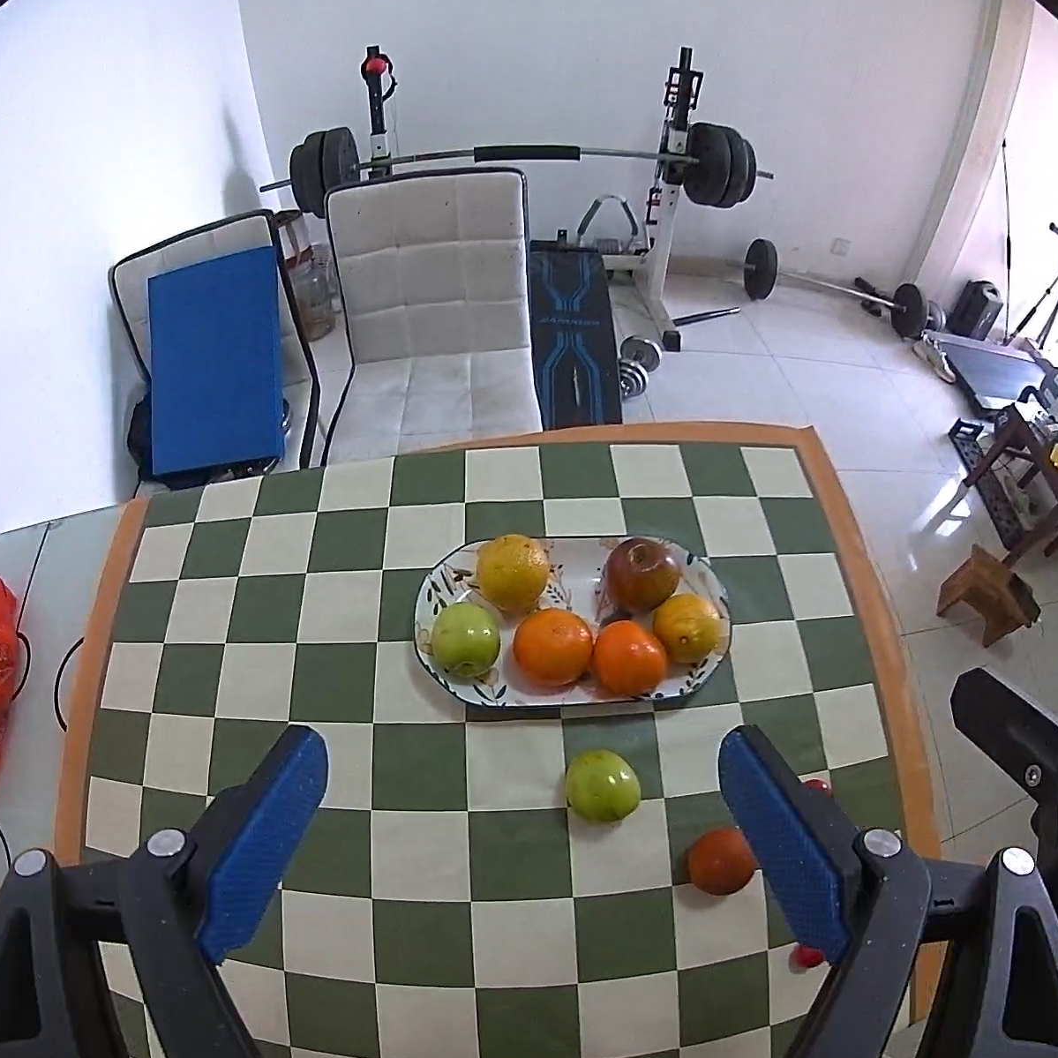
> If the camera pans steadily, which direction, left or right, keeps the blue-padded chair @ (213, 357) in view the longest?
Left.
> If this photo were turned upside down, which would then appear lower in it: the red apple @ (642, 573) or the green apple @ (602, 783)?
The red apple.
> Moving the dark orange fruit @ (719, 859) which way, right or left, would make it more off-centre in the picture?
Right.
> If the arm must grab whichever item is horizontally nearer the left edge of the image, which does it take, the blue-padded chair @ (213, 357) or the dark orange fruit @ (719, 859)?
The blue-padded chair.
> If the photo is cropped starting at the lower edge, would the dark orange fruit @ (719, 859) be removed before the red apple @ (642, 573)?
Yes.
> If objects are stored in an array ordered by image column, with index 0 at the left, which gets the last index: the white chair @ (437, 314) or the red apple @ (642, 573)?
The red apple.
